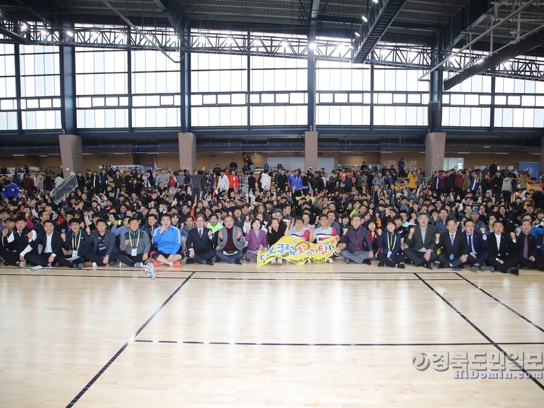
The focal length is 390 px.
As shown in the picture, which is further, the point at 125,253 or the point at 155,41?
the point at 155,41

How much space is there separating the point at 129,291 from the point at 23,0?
23.1m

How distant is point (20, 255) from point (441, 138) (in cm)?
2557

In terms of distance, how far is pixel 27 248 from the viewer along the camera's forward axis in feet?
33.7

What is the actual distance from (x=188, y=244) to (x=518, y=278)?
27.0ft

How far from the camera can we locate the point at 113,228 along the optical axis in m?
11.1

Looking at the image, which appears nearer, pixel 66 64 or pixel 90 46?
pixel 90 46

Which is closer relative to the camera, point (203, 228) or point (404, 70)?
point (203, 228)

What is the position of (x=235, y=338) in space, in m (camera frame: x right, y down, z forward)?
(-0.56, 2.02, 5.86)

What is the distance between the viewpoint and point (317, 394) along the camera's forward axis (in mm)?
4422

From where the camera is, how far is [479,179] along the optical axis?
21.9 m

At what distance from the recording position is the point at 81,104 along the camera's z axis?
2821 cm

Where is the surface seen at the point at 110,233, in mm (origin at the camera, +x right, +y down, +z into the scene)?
(-4248, 781, 10267)

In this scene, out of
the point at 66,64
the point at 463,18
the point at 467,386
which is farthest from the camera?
the point at 66,64

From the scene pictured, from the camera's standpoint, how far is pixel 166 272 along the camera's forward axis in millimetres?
9645

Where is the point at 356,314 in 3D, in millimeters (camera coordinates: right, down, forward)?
(1487, 1939, 6798)

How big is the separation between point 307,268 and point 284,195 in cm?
628

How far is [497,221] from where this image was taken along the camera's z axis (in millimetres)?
10112

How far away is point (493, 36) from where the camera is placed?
23882 mm

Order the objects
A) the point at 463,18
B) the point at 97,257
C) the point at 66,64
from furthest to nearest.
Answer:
1. the point at 66,64
2. the point at 463,18
3. the point at 97,257

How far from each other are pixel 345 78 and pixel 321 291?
2237 cm

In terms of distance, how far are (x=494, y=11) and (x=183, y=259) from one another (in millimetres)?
14793

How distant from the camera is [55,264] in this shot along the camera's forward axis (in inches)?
407
